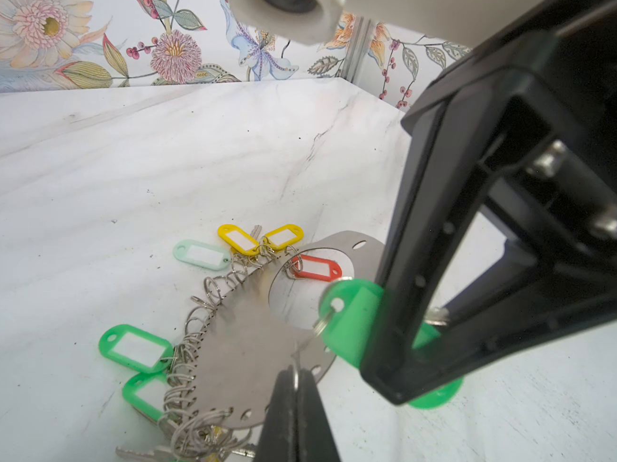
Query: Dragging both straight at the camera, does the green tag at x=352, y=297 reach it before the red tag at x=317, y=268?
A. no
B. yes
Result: B
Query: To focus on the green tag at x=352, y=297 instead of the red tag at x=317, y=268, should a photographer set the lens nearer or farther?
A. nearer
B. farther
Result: A
